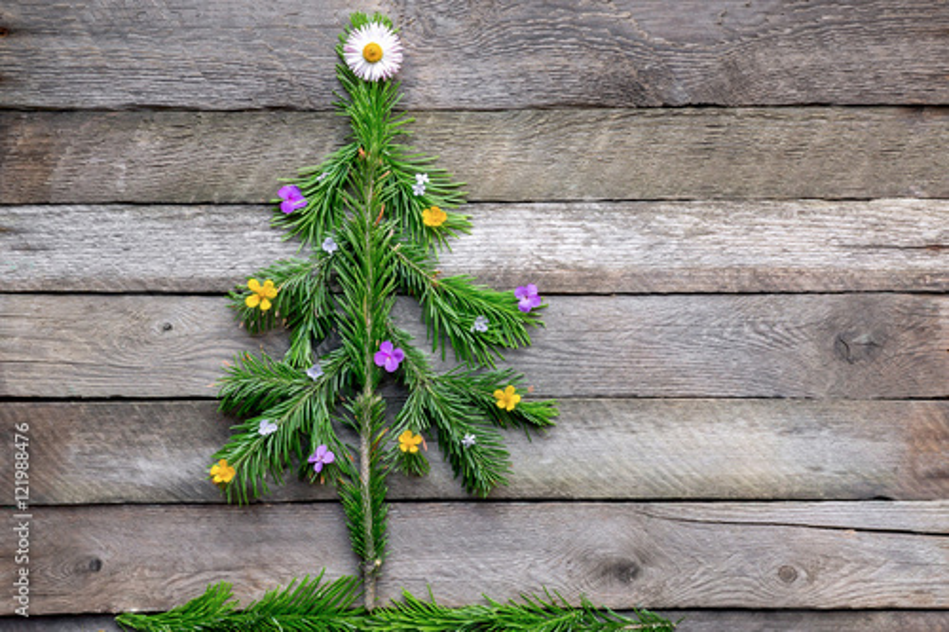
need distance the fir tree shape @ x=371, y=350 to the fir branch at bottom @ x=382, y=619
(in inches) Approx. 5.9in
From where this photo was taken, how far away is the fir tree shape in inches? Approx. 21.1in
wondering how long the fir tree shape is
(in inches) Approx. 13.5in
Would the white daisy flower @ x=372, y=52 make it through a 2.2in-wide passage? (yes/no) Yes
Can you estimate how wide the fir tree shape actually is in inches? Approx. 7.3in
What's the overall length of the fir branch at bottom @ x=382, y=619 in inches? Approx. 12.2in
